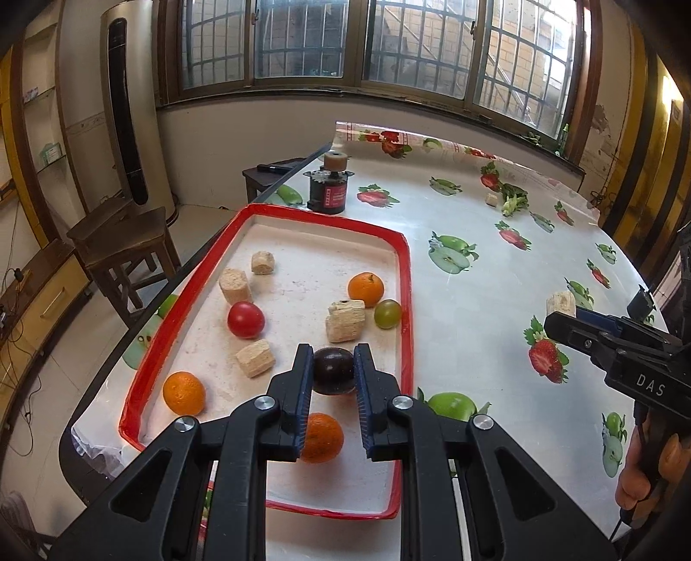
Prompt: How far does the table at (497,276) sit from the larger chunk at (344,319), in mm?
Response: I'd say 245 millimeters.

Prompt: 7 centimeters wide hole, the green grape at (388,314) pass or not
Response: yes

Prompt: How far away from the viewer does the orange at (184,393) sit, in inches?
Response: About 6.2 inches.

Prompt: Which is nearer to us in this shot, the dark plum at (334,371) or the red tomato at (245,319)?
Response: That would be the dark plum.

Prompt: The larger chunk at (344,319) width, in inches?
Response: It's about 1.3 inches across.

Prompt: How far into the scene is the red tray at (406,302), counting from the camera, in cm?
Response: 24.7 centimeters, roughly.

